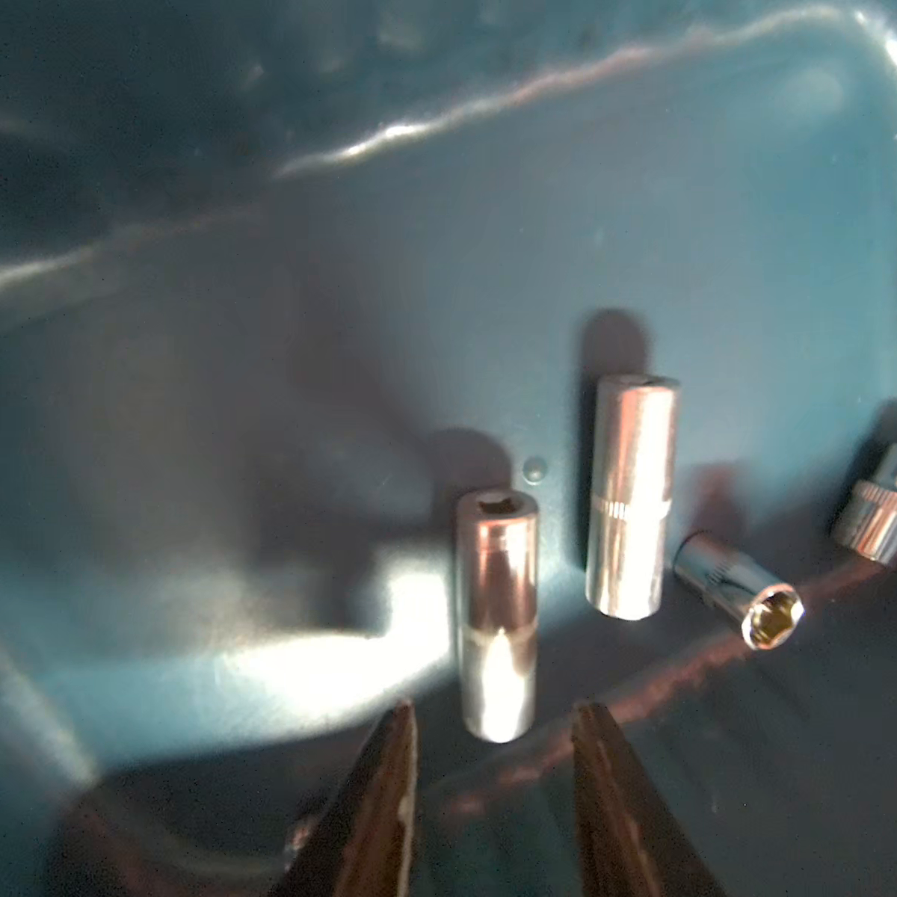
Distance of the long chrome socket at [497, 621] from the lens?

10.1 cm.

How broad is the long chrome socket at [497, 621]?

1.7 cm.

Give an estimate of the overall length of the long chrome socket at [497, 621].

5.3 cm.

